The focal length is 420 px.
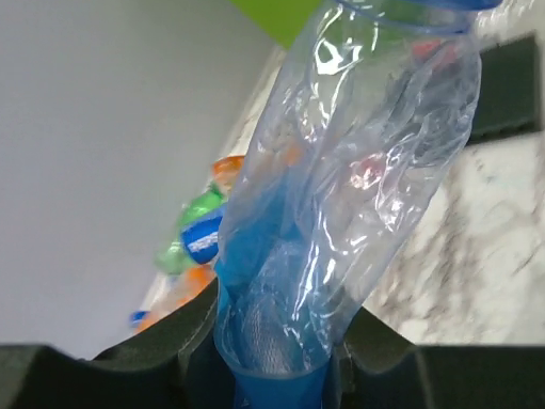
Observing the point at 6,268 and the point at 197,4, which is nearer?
the point at 6,268

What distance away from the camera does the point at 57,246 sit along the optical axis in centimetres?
63.7

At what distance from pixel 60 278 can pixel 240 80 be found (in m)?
0.440

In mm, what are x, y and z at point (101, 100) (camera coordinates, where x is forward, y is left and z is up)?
(638, 251, 152)

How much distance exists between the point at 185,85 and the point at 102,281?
344mm

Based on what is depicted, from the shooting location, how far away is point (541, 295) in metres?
0.310

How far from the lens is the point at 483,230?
36.6 centimetres

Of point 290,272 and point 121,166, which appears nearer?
point 290,272

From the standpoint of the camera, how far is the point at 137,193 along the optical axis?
0.691 metres

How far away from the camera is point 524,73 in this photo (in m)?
0.377

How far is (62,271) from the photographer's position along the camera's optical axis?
0.646 m

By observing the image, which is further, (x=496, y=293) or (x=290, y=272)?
(x=496, y=293)

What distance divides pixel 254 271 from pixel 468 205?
355 mm

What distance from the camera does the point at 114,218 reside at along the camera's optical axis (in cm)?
67.8

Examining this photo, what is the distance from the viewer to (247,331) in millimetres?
86

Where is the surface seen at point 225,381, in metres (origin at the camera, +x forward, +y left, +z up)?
(0.098, 0.011, -0.042)

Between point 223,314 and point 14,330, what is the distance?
25.91 inches
